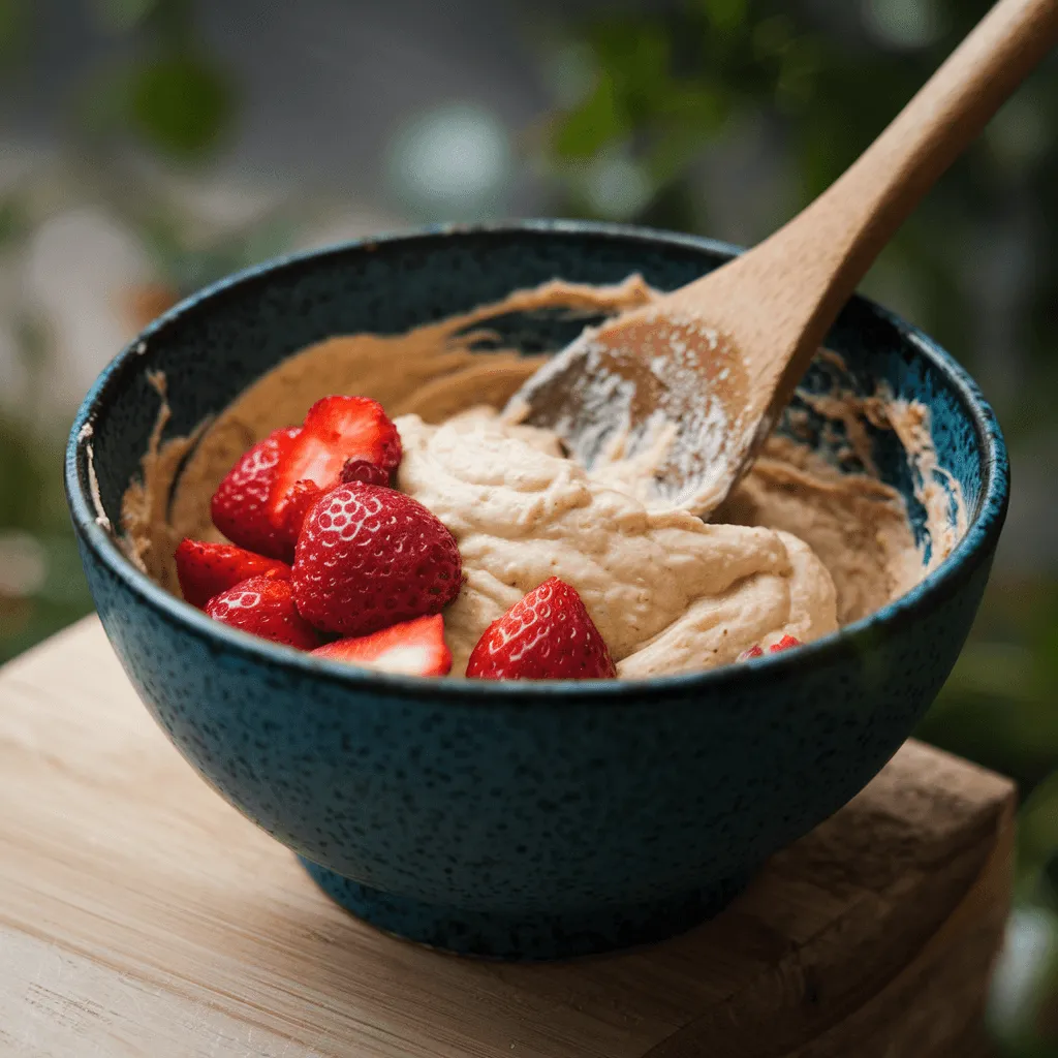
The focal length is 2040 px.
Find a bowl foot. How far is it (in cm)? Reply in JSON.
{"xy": [524, 927], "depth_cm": 40.5}
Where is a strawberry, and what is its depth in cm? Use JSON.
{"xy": [372, 561], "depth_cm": 40.7}
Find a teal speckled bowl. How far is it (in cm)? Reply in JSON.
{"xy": [517, 755], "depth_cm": 34.6}
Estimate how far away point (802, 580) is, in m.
0.438
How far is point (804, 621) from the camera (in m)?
0.428
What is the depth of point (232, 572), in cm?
43.6
